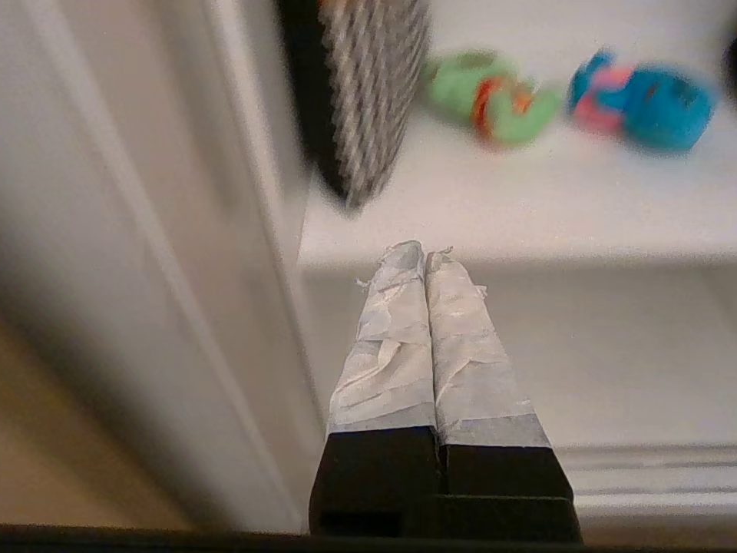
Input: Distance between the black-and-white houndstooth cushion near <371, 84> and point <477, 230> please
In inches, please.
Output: 7.3 in
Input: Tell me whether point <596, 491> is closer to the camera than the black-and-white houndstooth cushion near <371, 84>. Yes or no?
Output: No
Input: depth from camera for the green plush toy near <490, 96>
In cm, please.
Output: 58.6 cm
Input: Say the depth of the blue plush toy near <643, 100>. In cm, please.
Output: 56.1 cm
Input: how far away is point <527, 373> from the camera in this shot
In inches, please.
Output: 35.7 in
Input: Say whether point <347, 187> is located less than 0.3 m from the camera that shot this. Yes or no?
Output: No
